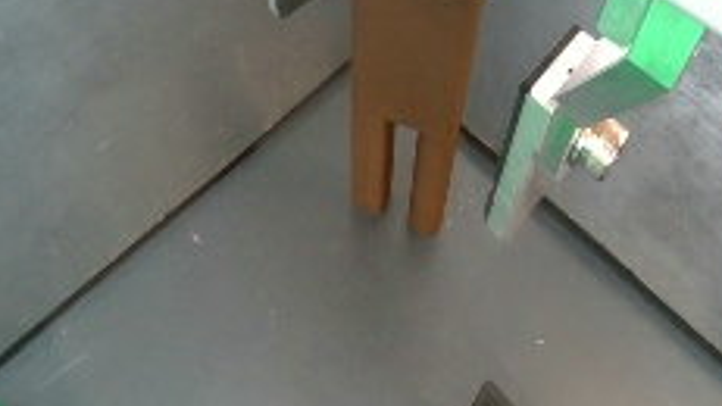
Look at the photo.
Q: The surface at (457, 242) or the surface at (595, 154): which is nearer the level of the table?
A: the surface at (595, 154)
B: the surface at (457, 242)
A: B
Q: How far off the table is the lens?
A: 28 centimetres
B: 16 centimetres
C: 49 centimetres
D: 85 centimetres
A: A
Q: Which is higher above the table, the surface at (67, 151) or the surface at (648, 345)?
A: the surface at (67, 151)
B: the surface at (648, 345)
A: A
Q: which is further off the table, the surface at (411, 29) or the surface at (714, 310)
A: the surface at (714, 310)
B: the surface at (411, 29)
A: B
